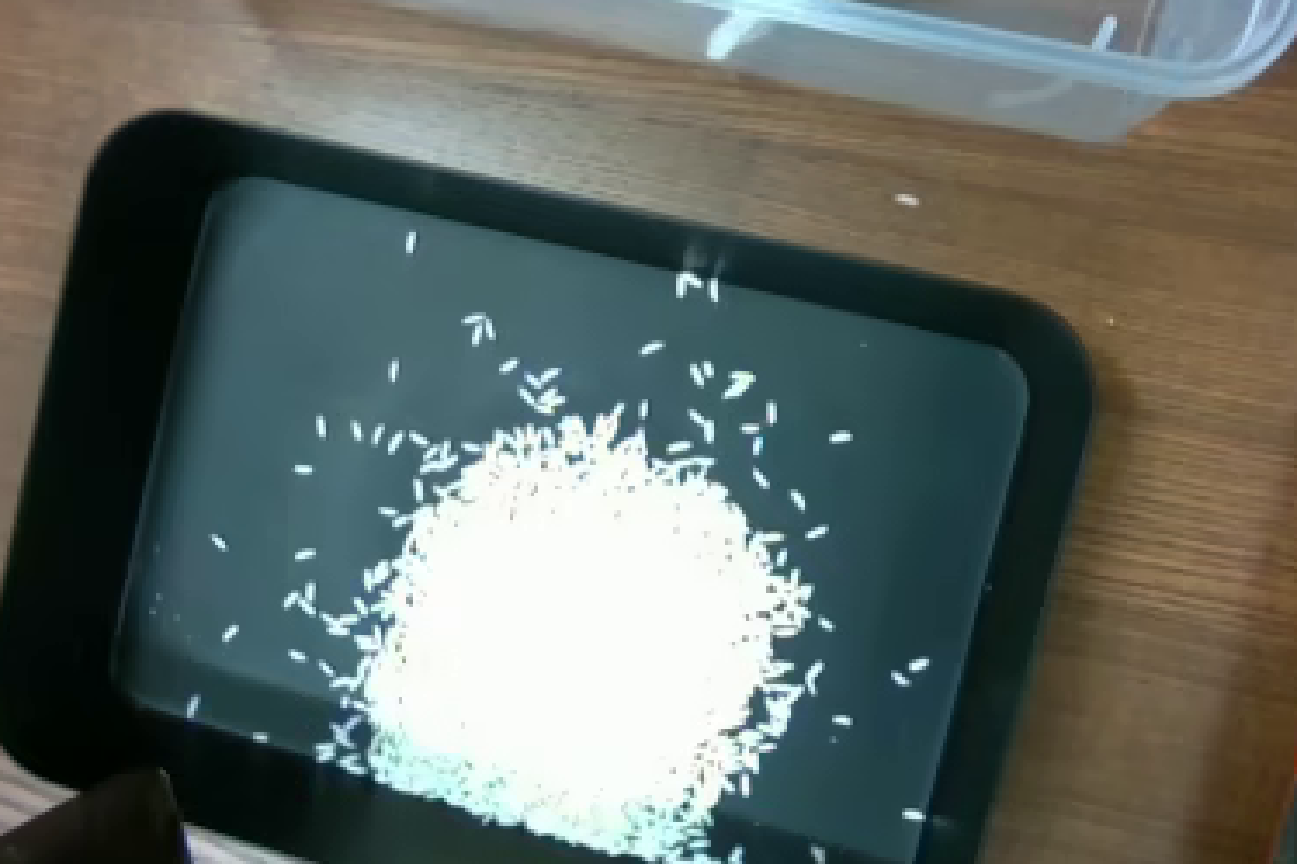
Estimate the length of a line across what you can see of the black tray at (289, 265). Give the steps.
True size ≈ 27.9 cm
Edge pixels: (36, 436), (1022, 683)
Size in pixels = sqrt((1022 - 36)^2 + (683 - 436)^2) = 1016 px
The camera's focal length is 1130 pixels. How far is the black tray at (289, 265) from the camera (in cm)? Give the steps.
Distance from the camera = focal length * true size / size in pixels = 1130 * 27.9 / 1016 = 31.0 cm
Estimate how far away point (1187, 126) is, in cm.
30.3
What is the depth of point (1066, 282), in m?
0.307
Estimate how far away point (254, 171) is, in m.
0.331
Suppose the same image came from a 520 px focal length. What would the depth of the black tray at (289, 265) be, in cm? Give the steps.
Distance from the camera = focal length * true size / size in pixels = 520 * 27.9 / 1016 = 14.3 cm
